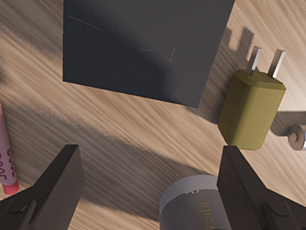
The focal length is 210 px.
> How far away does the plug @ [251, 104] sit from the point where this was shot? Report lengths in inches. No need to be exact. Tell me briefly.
The camera is separated from the plug @ [251, 104] by 4 in.
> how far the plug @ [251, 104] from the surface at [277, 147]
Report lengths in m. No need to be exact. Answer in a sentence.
In the real scene, the plug @ [251, 104] and the surface at [277, 147] are separated by 0.07 m, point to point.
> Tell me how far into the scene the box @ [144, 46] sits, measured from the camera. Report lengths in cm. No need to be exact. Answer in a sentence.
The distance from the camera to the box @ [144, 46] is 8 cm.
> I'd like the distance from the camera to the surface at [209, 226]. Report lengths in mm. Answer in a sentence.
The distance from the camera to the surface at [209, 226] is 131 mm.
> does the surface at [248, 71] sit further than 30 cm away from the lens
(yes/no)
no
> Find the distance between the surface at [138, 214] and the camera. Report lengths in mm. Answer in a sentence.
The range from the camera to the surface at [138, 214] is 193 mm.
